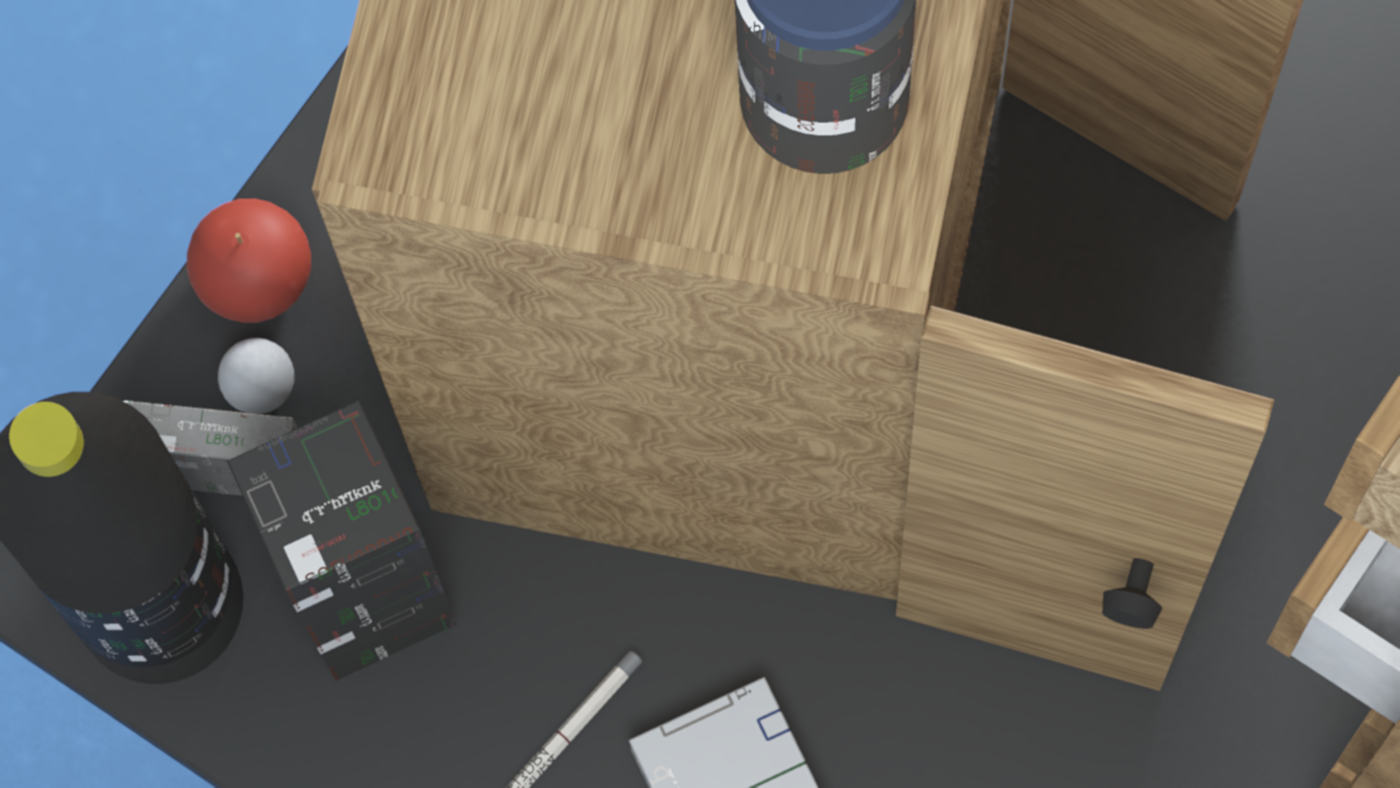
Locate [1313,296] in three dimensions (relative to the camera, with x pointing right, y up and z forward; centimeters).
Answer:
(32.6, 5.2, 199.4)

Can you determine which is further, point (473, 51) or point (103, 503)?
point (103, 503)

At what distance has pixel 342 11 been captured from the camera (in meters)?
2.955

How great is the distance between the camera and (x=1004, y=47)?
77.76 inches

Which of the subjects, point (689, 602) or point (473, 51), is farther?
point (689, 602)

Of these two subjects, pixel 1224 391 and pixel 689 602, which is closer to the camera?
pixel 1224 391

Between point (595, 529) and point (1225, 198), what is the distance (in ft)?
1.229

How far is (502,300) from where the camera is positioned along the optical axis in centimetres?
159.6

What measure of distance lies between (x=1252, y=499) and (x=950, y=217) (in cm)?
30.2

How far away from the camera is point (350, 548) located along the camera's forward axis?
176.7 centimetres

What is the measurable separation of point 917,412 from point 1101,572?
0.644 ft

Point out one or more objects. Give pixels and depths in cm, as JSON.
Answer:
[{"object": "box", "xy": [343, 540], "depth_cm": 176.8}]

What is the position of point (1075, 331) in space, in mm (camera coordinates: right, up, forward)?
(199, 33, 1993)

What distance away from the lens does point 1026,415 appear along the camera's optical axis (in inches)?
61.13

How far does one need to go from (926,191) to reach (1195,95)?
0.406 meters

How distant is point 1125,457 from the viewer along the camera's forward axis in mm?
1567

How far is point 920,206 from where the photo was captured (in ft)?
4.959

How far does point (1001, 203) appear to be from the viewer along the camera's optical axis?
201.5cm
